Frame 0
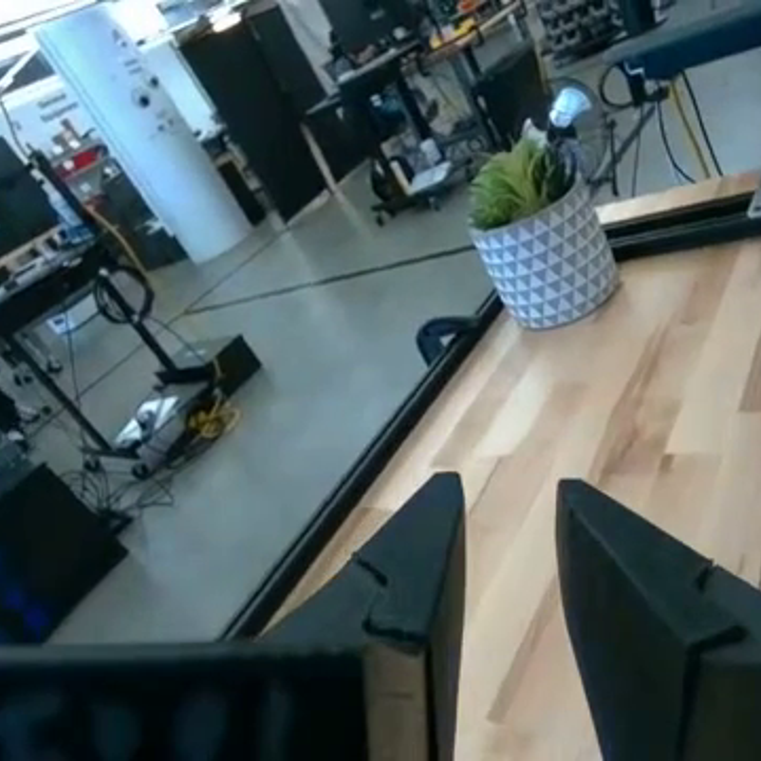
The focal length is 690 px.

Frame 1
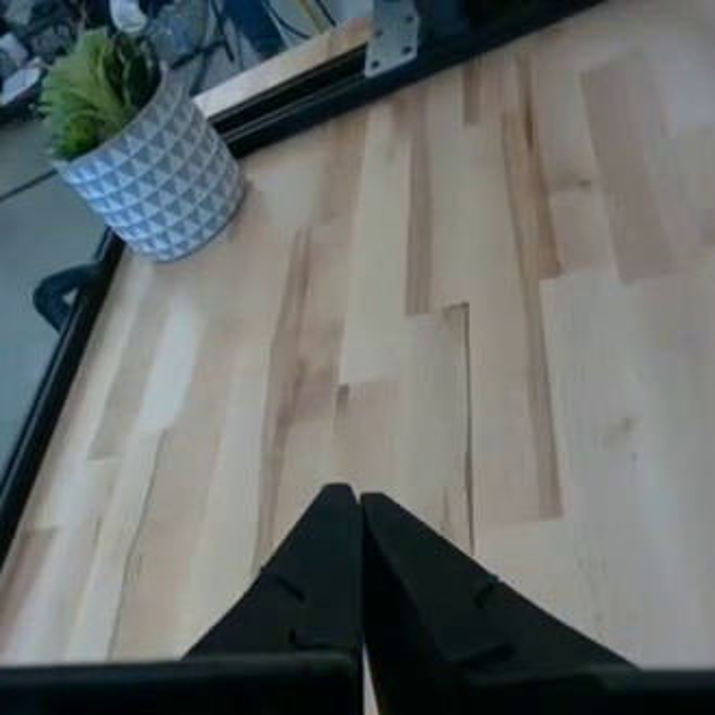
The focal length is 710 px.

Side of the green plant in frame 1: left.
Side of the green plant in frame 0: right.
